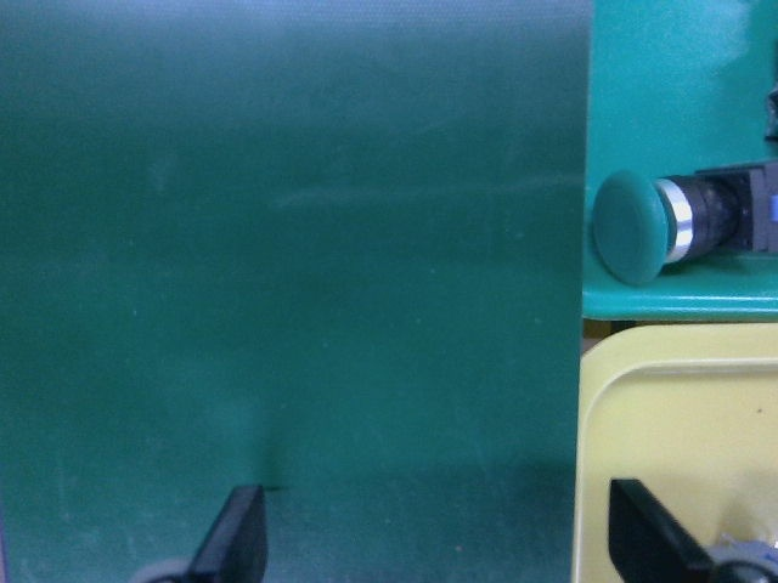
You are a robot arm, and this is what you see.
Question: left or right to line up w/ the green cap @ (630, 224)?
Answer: Right.

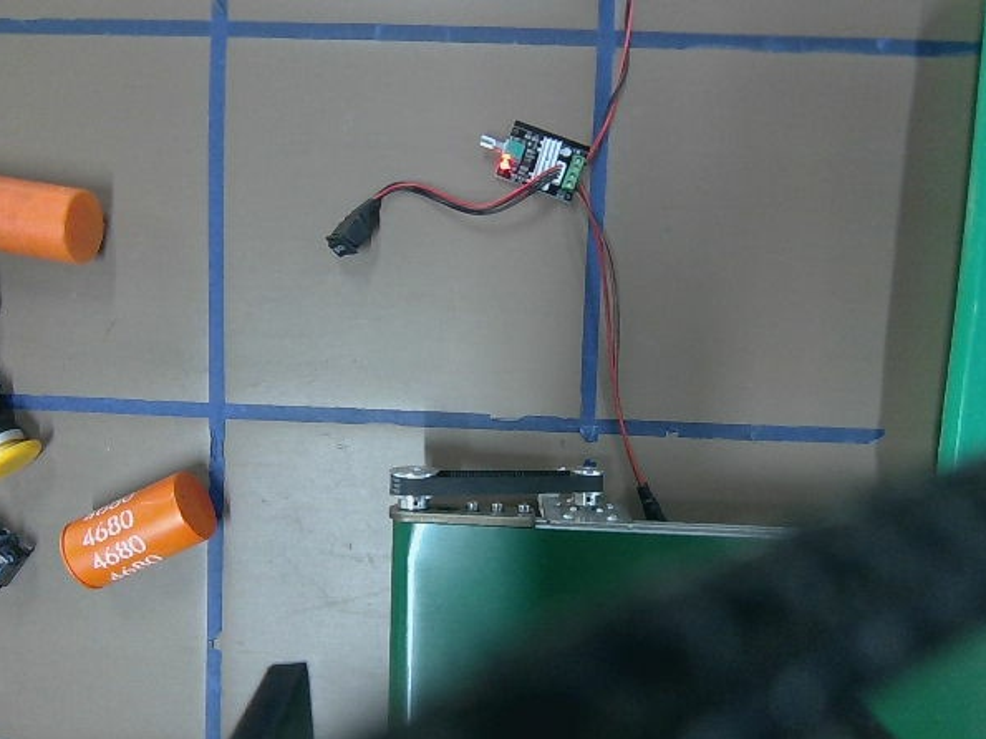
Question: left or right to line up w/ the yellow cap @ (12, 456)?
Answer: Left.

